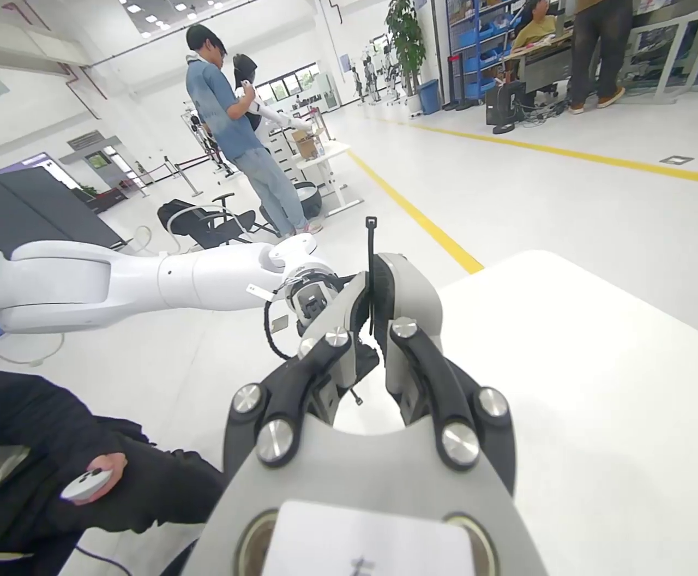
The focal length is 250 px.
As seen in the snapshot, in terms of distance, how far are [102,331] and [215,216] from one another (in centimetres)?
154.8

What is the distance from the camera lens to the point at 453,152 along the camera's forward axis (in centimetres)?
301.3

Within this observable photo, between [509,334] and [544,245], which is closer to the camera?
[509,334]

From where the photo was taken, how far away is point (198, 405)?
52.65 inches

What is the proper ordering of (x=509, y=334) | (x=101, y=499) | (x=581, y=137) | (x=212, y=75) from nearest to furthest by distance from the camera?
(x=509, y=334)
(x=101, y=499)
(x=212, y=75)
(x=581, y=137)

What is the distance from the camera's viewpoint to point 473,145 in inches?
117.89

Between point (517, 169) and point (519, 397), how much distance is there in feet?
8.02

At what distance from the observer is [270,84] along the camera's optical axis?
18.510ft

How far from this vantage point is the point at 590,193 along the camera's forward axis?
1.67 m

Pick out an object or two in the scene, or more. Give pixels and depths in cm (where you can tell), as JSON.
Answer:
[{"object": "green plant", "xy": [406, 33], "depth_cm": 405.6}, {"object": "black chair", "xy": [207, 218], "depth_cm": 217.8}, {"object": "zip tie", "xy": [371, 256]}]

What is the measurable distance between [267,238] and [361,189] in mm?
1258

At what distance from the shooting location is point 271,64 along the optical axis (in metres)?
5.49

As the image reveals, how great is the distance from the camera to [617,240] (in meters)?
1.33

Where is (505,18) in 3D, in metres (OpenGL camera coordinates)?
(1.989, 3.687, -3.577)

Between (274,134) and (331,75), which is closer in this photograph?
(274,134)

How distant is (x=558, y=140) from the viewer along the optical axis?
239.5 cm

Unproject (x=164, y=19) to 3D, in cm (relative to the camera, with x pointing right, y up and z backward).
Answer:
(-409.4, 497.9, -482.2)

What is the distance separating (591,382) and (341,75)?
7336 mm
